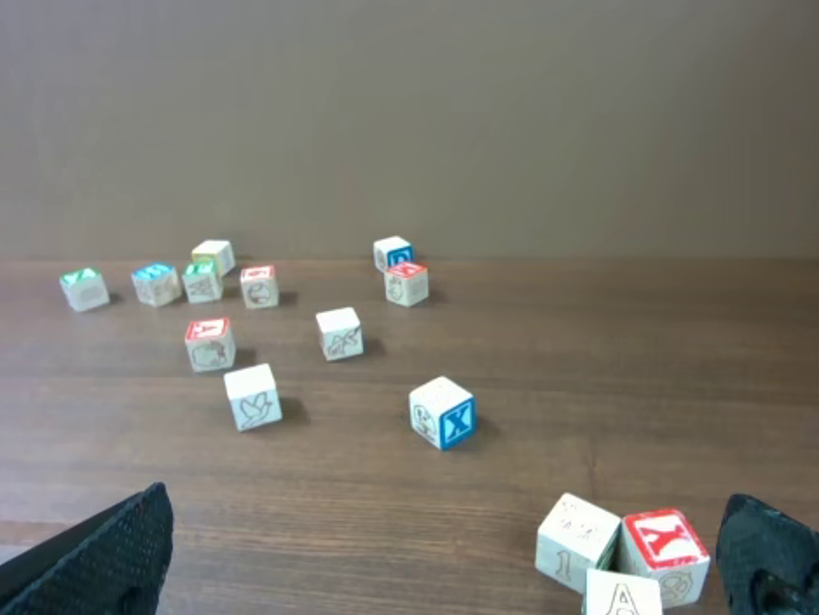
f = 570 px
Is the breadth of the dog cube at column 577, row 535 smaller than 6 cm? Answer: Yes.
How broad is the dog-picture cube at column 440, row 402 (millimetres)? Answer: I'd put it at 41 mm.
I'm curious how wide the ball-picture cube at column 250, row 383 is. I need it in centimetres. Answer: Close to 2.9 cm.
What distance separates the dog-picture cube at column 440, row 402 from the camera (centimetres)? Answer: The camera is 34.6 cm from the dog-picture cube at column 440, row 402.
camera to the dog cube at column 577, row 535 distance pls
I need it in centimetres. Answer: That's 26.0 cm.
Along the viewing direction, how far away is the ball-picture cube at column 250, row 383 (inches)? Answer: I'd say 14.7 in.
